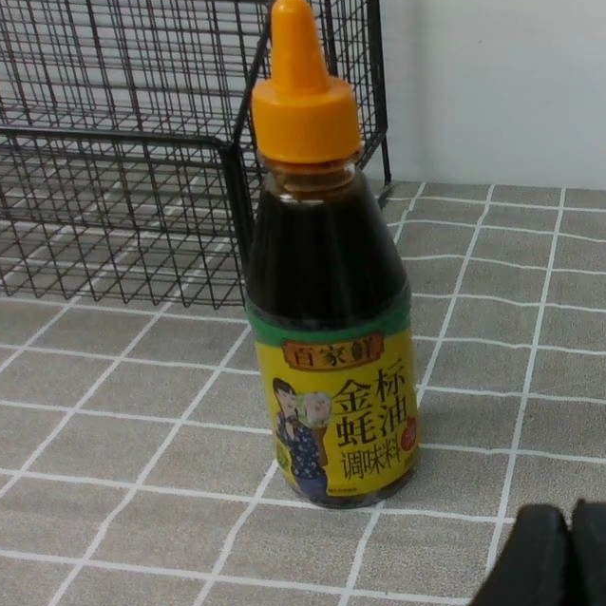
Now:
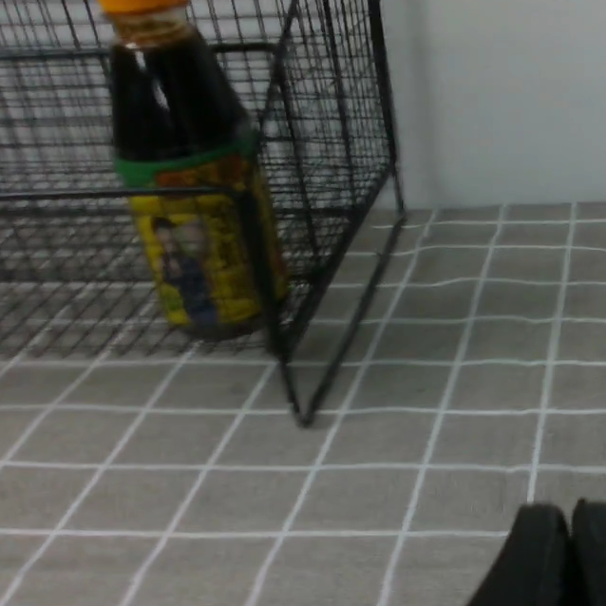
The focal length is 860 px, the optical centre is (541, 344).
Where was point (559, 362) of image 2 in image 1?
[542, 347]
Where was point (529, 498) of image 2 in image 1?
[507, 482]
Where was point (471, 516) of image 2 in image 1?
[448, 497]
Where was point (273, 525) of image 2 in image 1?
[245, 488]
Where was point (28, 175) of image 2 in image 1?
[4, 111]
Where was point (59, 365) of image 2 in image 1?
[30, 304]
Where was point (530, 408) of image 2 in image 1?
[511, 392]
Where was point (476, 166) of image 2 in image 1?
[471, 143]
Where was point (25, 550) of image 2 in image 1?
out of view
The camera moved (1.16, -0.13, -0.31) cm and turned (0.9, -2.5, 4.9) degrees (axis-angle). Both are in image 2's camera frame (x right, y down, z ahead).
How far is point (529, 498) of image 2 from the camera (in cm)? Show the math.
Match in image 1: (507, 482)
Lens distortion: small
With the camera's turn undone = (507, 482) rotated by (-0.9, 2.5, -4.9) degrees = (557, 497)
Shift in x = 557 - 529 = 28 px
Pixels from centre = 557 - 541 = 16 px
Depth = (focal length * move right - pixels from centre * move ahead) / shift = (860 * 1.16 - 16 * (-0.31)) / 28 = (997.6 - (-4.96)) / 28 = 1002.56 / 28 = 35.8 cm
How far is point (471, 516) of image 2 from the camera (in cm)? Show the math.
Match in image 1: (448, 497)
Lens distortion: small
With the camera's turn undone = (448, 497) rotated by (-0.9, 2.5, -4.9) degrees = (500, 516)
Shift in x = 500 - 471 = 29 px
Pixels from centre = 500 - 541 = -41 px
Depth = (focal length * move right - pixels from centre * move ahead) / shift = (860 * 1.16 - (-41) * (-0.31)) / 29 = (997.6 - 12.71) / 29 = 984.89 / 29 = 34.0 cm
